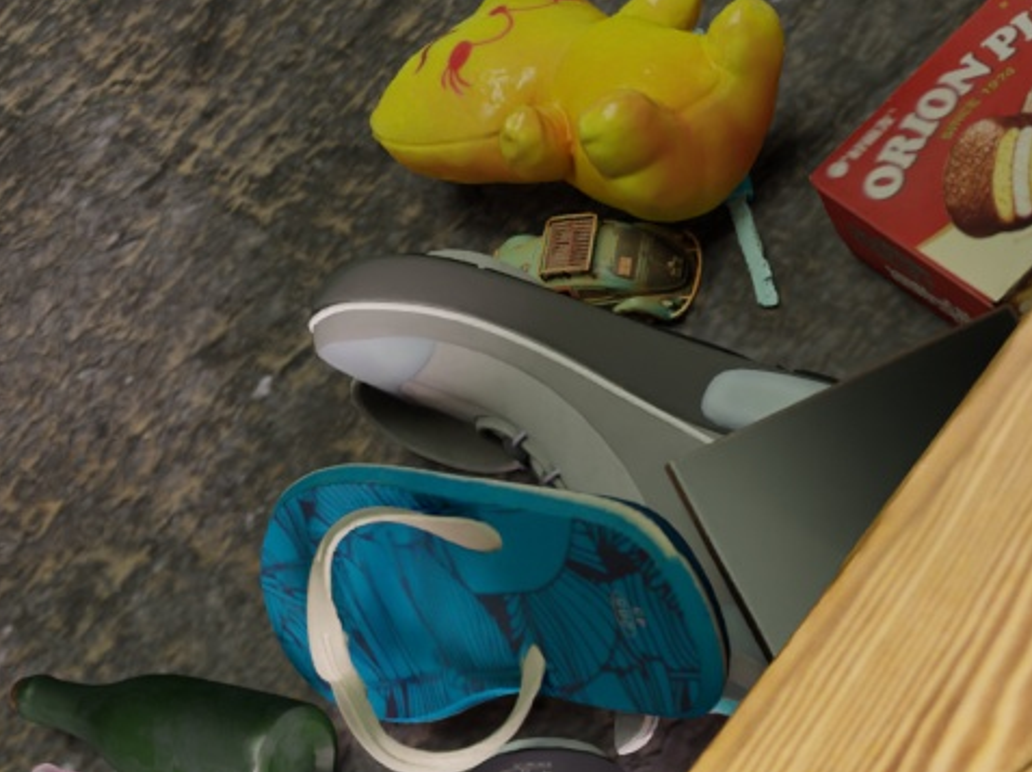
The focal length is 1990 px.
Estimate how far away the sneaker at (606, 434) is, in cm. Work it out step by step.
Opposite edges: (355, 264), (800, 605)
Actual size across the view: about 21.9 cm
Size in the image = sqrt((800 - 355)^2 + (605 - 264)^2) = 561 px
Depth = focal length * actual size / size in the image = 1990 * 21.9 / 561 = 77.7 cm
